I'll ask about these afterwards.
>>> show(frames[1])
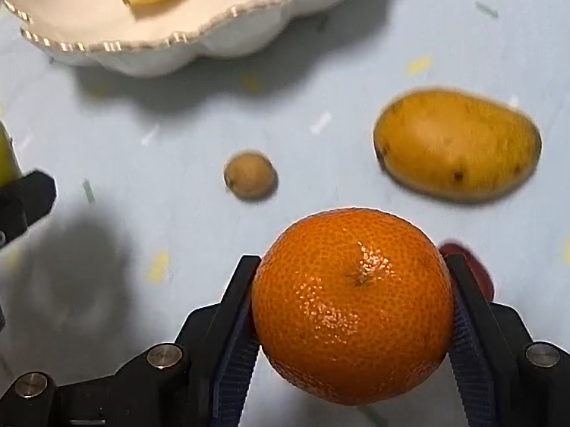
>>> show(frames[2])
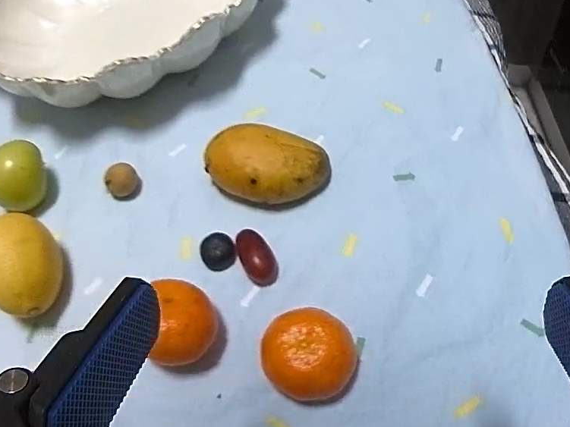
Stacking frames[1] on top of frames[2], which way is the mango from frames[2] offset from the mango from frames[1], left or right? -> left
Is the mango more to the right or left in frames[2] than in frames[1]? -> left
